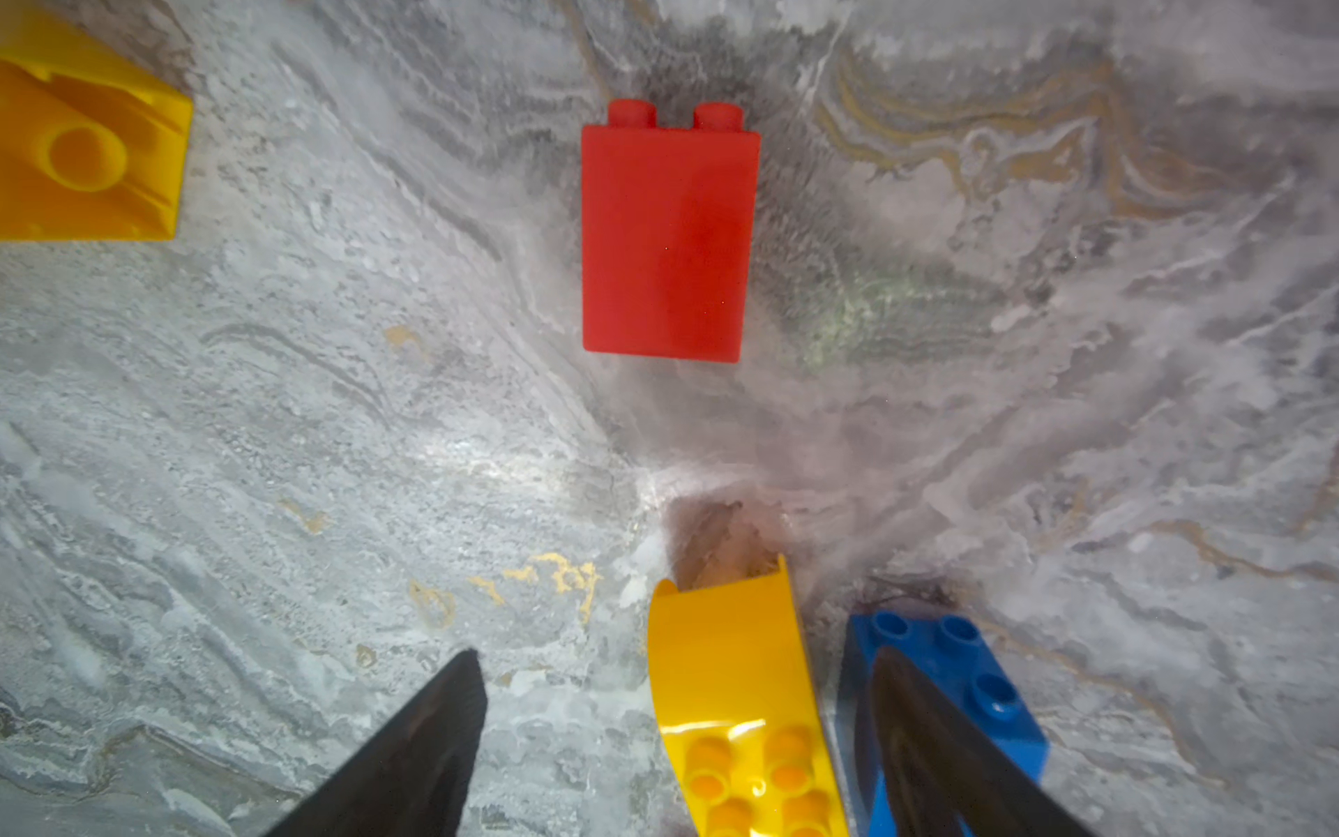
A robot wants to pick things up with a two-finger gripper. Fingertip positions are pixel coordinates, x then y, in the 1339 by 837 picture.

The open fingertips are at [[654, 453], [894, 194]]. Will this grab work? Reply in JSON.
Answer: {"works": false, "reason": "slips"}

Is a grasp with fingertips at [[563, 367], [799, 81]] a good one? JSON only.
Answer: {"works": true}

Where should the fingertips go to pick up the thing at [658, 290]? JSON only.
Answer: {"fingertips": [[547, 232], [804, 241]]}

